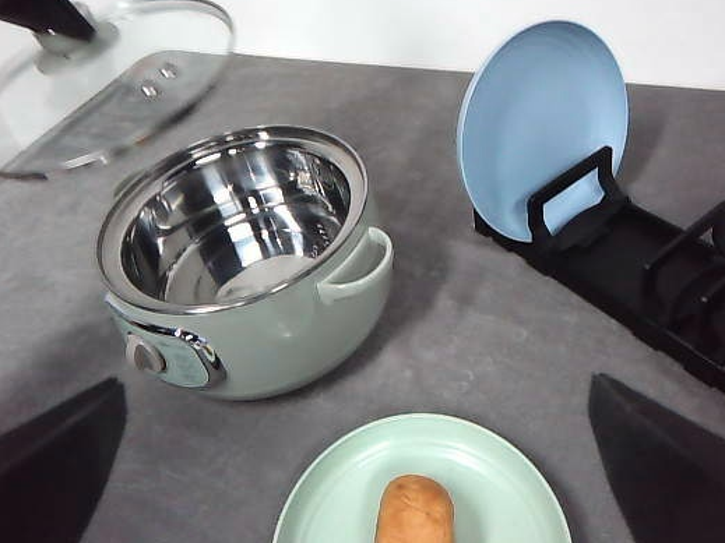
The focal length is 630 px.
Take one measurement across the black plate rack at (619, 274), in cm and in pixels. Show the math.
True size ≈ 11.9 cm
Opposite edges: (631, 329), (714, 206)
Apparent size = √((714 − 631)² + (329 − 206)²) = 148 px
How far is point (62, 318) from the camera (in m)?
0.683
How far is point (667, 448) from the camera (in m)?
0.089
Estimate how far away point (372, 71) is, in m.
0.940
